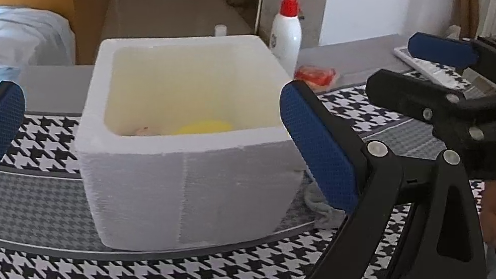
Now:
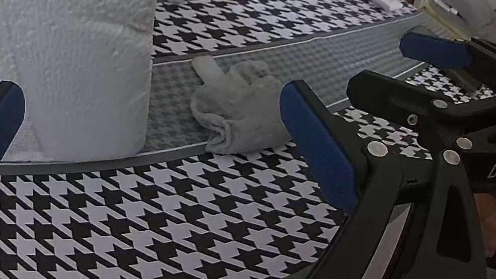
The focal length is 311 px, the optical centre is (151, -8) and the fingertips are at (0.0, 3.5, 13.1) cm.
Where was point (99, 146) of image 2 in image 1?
[249, 233]
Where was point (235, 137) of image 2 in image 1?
[335, 218]
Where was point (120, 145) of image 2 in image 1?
[263, 231]
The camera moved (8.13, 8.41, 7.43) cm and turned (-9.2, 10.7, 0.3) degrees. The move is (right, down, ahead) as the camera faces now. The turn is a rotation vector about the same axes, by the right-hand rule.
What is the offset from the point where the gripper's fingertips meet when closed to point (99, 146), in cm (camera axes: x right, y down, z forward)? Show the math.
In image 1: (249, 233)
Lens distortion: too large to triangulate
Estimated depth ≈ 18.2 cm
Right of the camera ≈ -3.4 cm
Down from the camera ≈ 10.0 cm
From the fingertips = (right, down, depth) − fingertips = (-3.4, 10.0, 18.2) − (0.0, 3.5, 13.1) = (-3.4, 6.5, 5.1) cm
Between the fingers? no
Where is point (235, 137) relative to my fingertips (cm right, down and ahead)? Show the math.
In image 1: (335, 218)
Lens distortion: too large to triangulate
Estimated depth ≈ 19.8 cm
Right of the camera ≈ 6.0 cm
Down from the camera ≈ 10.4 cm
From the fingertips = (right, down, depth) − fingertips = (6.0, 10.4, 19.8) − (0.0, 3.5, 13.1) = (6.0, 6.9, 6.7) cm
Between the fingers? no
